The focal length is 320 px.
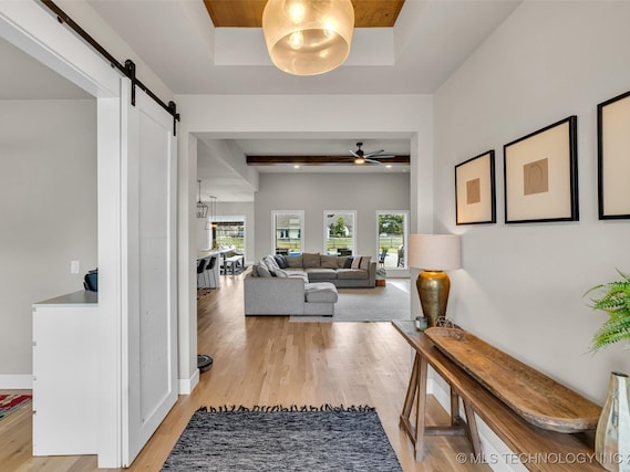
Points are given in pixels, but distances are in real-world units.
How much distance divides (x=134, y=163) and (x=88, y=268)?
1558mm

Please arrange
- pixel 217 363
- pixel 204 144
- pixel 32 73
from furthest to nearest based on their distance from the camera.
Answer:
pixel 204 144 → pixel 217 363 → pixel 32 73

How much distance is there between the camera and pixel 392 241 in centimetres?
1010

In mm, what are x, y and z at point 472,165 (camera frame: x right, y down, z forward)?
(1091, -493, 2273)

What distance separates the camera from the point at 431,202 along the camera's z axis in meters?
2.96

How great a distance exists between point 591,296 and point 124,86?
2696mm

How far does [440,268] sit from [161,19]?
2.39m

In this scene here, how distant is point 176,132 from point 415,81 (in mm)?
2102

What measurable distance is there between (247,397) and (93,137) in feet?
9.12

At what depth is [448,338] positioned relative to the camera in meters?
2.04

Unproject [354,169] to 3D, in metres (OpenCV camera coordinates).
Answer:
(1.14, -1.92, 9.33)

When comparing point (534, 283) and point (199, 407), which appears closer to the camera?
point (534, 283)

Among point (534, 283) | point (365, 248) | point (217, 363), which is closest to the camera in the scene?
point (534, 283)

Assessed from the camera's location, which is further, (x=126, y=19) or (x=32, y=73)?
(x=32, y=73)

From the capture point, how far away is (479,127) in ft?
7.21

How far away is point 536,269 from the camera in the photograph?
5.47 ft

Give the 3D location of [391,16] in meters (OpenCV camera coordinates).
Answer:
(0.55, -1.58, 2.33)

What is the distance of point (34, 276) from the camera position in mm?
2940

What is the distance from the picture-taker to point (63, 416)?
6.77 ft

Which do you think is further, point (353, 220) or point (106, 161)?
point (353, 220)

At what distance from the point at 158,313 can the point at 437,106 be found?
2.88 metres

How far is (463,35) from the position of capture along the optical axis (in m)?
2.06

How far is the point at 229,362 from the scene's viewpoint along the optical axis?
3586 millimetres
